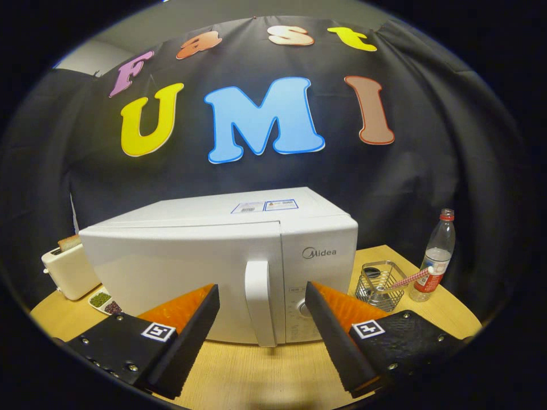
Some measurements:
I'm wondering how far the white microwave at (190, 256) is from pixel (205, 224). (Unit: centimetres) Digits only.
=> 3.9
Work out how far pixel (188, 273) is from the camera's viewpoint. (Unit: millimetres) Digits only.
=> 161
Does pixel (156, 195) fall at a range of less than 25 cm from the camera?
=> No
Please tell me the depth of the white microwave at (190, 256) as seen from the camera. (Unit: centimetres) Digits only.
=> 15.6
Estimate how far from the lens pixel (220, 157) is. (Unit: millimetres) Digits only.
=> 536
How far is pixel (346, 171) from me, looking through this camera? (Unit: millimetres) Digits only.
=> 515
